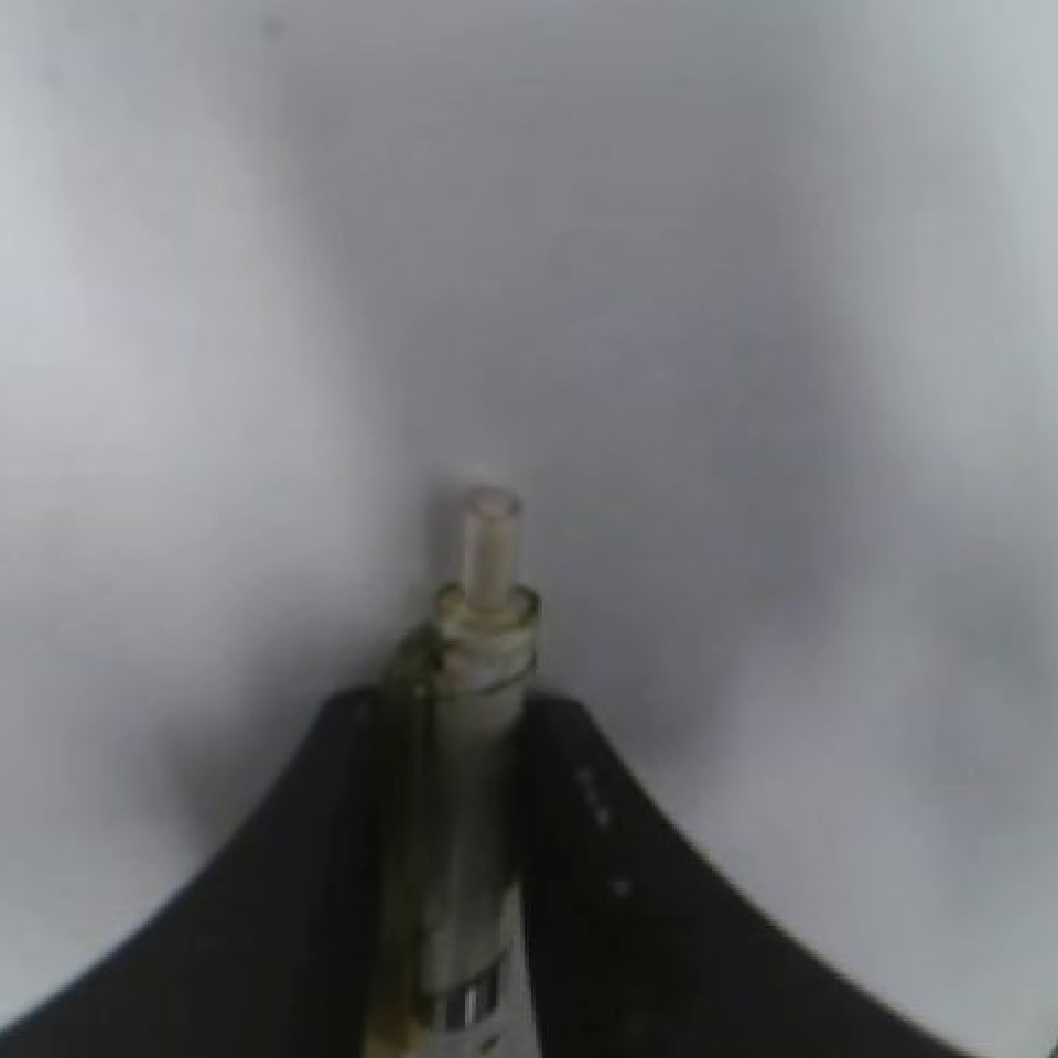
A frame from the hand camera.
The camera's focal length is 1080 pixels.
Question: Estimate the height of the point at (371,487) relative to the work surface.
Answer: 0.000 meters

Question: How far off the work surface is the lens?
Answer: 0.099 meters

